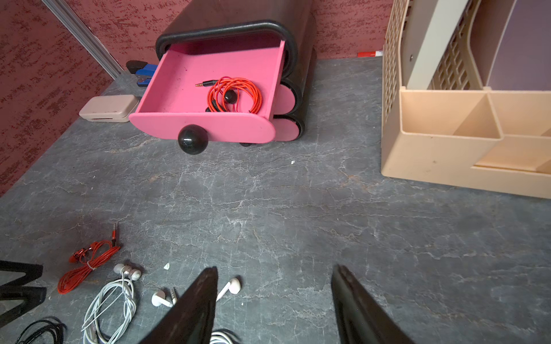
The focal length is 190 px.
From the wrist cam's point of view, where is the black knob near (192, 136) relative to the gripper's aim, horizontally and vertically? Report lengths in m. 0.083 meters left; 0.026 meters up
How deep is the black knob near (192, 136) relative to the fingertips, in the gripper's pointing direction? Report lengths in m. 0.128 meters
